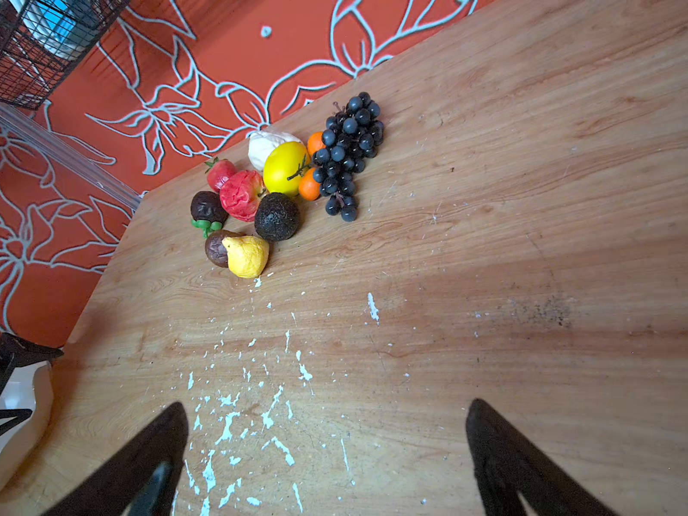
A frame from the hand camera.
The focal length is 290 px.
Prompt: If someone wants the gripper to back off from the lemon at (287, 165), which way, left or right, should they move it in the camera's view?
Response: right

Prompt: If I slice the image with a vertical cut through the gripper, which piece, right or left, would not contain the small yellow fruit at (247, 250)?
Response: right

Prompt: Suppose the photo is turned upside down. Does the lemon end up nearer the bottom than the small yellow fruit at (247, 250)?
Response: yes

Prompt: If a perception system reported the lemon's side relative to the gripper in the camera view with left and right swapped by a bug, which side would it report, right or left?
Response: right

